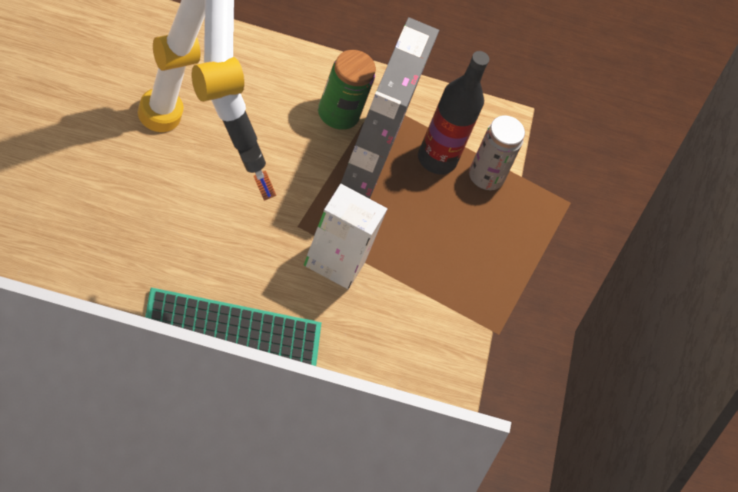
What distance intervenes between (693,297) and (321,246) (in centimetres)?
64.3

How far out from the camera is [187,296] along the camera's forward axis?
166.41 inches

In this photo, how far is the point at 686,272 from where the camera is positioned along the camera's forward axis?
4.299 meters

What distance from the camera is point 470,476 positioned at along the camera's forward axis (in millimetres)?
4049

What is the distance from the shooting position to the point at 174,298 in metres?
4.214

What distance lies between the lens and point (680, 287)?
4.312 metres

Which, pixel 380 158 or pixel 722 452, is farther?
pixel 722 452

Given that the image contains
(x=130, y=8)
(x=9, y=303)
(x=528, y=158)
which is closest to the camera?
(x=9, y=303)

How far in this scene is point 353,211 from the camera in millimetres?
4204

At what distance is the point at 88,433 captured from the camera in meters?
4.164

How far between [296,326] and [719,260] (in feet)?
2.398

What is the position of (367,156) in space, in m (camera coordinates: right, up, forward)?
(-0.002, 0.157, 4.339)

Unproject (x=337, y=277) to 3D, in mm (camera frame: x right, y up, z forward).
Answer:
(-56, -56, 4317)

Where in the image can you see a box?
[344, 236]

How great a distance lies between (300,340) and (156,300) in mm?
256

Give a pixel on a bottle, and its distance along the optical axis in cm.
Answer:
(454, 119), 438.0 cm

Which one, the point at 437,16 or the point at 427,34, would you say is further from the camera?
the point at 437,16

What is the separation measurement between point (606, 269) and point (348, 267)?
119.0 cm

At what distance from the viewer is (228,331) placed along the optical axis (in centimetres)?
420.3
